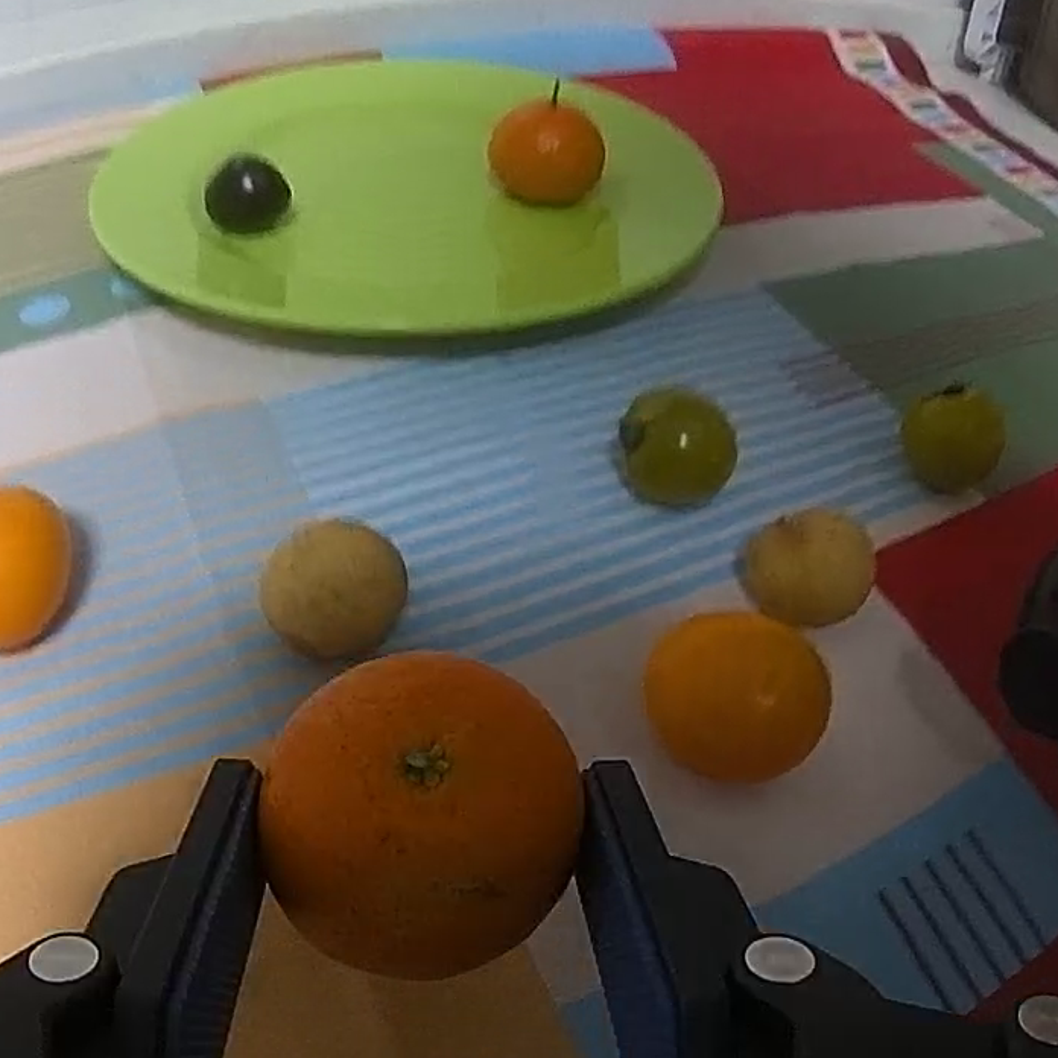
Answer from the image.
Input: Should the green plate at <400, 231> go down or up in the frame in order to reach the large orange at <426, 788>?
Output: down
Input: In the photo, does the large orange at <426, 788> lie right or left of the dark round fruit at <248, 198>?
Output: right
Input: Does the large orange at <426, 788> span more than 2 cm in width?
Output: yep
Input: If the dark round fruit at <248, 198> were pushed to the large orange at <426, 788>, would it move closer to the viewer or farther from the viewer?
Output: closer
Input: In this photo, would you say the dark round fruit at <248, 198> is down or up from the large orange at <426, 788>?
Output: up
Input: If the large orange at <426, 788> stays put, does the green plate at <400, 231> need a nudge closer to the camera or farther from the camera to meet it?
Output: closer
